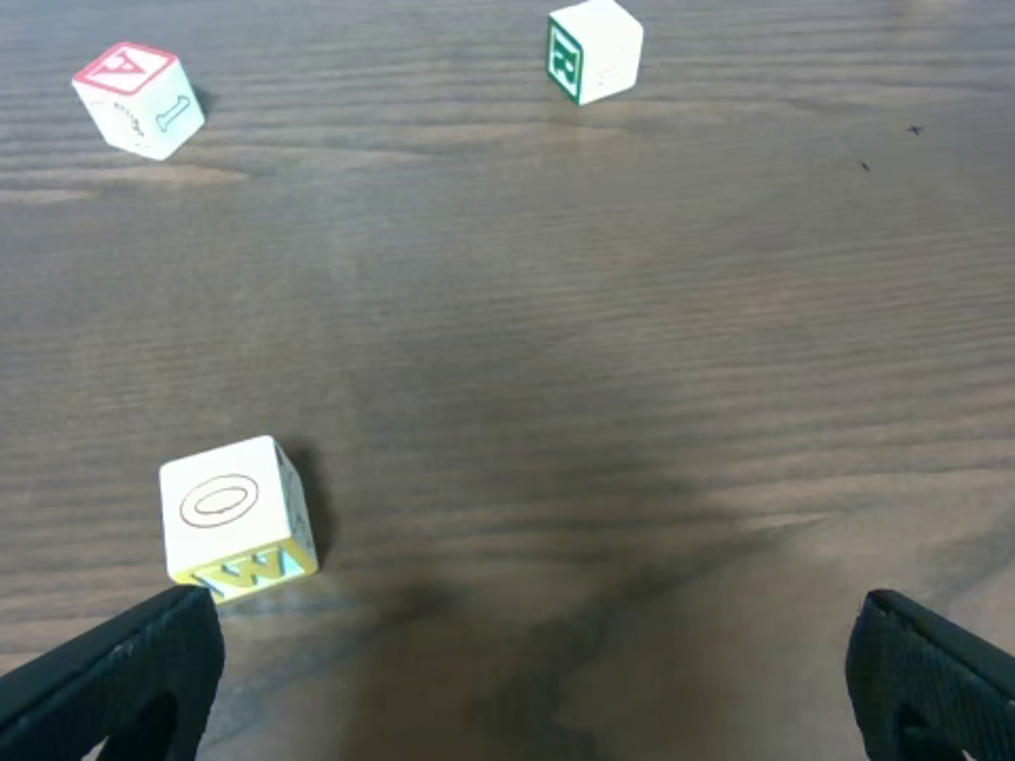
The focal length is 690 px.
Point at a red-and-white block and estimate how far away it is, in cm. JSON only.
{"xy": [132, 85], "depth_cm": 26.2}
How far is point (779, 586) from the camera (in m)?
0.19
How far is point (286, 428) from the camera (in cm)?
21.7
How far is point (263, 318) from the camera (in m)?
0.24
